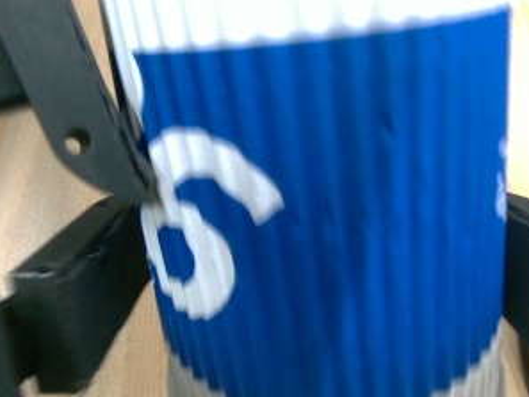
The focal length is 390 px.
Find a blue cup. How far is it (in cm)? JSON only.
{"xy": [328, 203], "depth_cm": 5.0}
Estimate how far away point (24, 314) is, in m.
0.06
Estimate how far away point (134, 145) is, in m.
0.07
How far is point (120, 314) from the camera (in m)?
0.07
